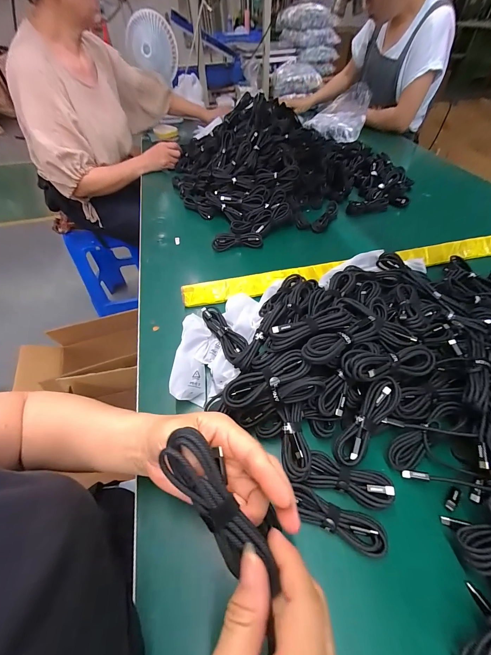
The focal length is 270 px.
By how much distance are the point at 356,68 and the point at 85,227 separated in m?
1.363

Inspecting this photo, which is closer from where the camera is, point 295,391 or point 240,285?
point 295,391

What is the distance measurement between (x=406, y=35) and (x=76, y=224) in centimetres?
135.5

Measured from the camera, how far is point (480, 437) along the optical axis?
28.0 cm

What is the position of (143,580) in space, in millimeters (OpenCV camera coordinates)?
(-99, 246, 258)

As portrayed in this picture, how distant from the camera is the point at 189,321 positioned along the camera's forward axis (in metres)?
0.433

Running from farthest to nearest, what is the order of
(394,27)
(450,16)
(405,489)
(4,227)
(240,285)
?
1. (4,227)
2. (394,27)
3. (450,16)
4. (240,285)
5. (405,489)

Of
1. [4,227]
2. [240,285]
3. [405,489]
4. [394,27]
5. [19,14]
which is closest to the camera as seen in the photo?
[405,489]

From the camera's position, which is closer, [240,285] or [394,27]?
[240,285]

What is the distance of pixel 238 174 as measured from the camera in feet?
2.246

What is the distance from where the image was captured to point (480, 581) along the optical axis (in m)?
0.240

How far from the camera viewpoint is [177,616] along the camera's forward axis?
243 mm

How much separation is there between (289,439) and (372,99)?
4.515 feet

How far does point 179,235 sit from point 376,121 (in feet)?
3.412

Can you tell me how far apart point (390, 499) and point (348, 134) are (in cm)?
112.2

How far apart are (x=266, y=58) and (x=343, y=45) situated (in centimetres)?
42.8

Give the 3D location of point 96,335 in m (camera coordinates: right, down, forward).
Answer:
(-0.570, 0.032, 1.036)

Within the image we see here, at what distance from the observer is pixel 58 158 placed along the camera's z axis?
2.475 ft

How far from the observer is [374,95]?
3.510ft

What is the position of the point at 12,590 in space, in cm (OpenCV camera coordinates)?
(-13.7, 15.5, 15.8)

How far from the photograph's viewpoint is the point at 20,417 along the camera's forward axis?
282 millimetres

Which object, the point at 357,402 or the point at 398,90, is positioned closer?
the point at 357,402

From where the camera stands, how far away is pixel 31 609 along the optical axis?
0.160 meters
